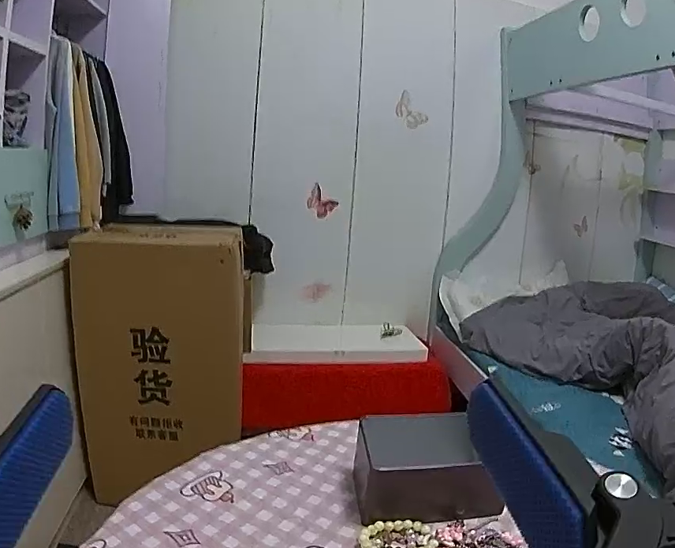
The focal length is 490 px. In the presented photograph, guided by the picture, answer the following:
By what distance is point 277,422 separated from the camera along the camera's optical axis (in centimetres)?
164.7

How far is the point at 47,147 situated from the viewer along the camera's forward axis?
114.3 cm

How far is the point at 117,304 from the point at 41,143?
0.510 meters

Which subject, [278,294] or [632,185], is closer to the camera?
[278,294]

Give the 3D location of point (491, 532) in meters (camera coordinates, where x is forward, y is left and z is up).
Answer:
(0.387, -0.148, -0.236)

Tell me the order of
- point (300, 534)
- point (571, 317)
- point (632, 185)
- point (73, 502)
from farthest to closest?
1. point (632, 185)
2. point (571, 317)
3. point (73, 502)
4. point (300, 534)

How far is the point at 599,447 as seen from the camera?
1003mm

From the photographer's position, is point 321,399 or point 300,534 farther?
point 321,399

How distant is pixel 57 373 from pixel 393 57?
5.323 feet

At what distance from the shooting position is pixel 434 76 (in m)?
1.832

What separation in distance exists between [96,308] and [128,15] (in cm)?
113.9

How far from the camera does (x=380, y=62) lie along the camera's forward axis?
1.790m

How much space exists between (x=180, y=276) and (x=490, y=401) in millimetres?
1111

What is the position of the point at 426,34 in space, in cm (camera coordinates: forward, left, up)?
(179.1, -38.5, 96.0)

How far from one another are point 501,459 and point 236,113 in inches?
71.51

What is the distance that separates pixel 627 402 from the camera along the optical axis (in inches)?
46.39

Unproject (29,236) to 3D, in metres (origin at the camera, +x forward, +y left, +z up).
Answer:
(1.063, 0.780, 0.088)

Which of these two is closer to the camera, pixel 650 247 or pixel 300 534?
pixel 300 534

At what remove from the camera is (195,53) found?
166.6cm

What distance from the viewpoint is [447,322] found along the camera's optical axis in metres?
1.877

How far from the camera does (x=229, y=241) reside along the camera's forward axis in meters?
1.165

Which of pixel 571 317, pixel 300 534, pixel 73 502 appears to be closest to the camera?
pixel 300 534

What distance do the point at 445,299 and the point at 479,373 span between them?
0.427 meters
